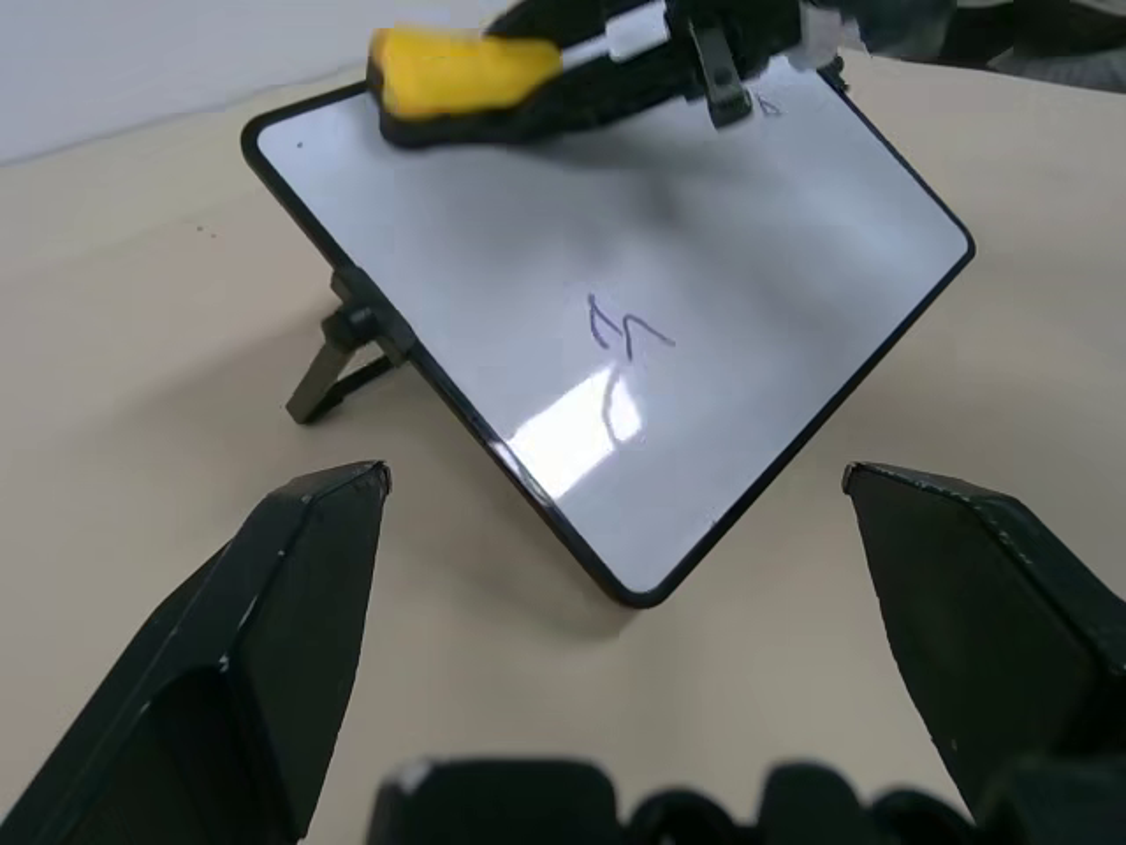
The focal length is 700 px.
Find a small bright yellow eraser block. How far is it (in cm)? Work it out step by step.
Pixel: (440, 71)
Endpoints: (382, 73), (555, 73)
Size in the image = 555 − 382 = 173 px
True size ≈ 6.1 cm
Distance from the camera = focal length × true size ÷ size in the image = 700 × 6.1 ÷ 173 = 24.7 cm
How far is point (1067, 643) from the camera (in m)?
0.061
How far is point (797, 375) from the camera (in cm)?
27.0
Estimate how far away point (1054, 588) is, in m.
0.064
